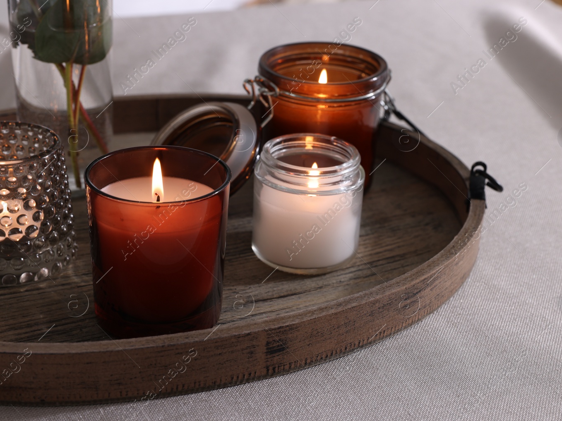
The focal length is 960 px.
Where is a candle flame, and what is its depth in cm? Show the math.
Pixel: (157, 182)
Edge pixels: (157, 158), (157, 202)
Size in pixels = 202 − 158 = 44 px
Real size ≈ 2.4 cm
Distance from the camera = focal length × real size / size in pixels = 960 × 2.4 / 44 = 52.4 cm
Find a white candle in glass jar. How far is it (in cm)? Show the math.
Pixel: (306, 207)
Edge pixels: (299, 272), (317, 135)
Size in pixels = √((317 − 299)² + (272 − 135)²) = 138 px
Real size ≈ 8.4 cm
Distance from the camera = focal length × real size / size in pixels = 960 × 8.4 / 138 = 58.4 cm
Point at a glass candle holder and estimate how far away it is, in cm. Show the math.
Pixel: (157, 239)
Edge pixels: (155, 334), (159, 146)
Size in pixels = √((159 − 155)² + (334 − 146)²) = 188 px
Real size ≈ 10.0 cm
Distance from the camera = focal length × real size / size in pixels = 960 × 10.0 / 188 = 51.1 cm
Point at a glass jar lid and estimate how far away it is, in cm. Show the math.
Pixel: (217, 136)
Edge pixels: (172, 119), (258, 152)
Size in pixels = √((258 − 172)² + (152 − 119)²) = 92 px
Real size ≈ 6.2 cm
Distance from the camera = focal length × real size / size in pixels = 960 × 6.2 / 92 = 64.7 cm
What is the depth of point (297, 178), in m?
0.578
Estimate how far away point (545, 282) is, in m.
0.623
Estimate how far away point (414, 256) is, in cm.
62.3
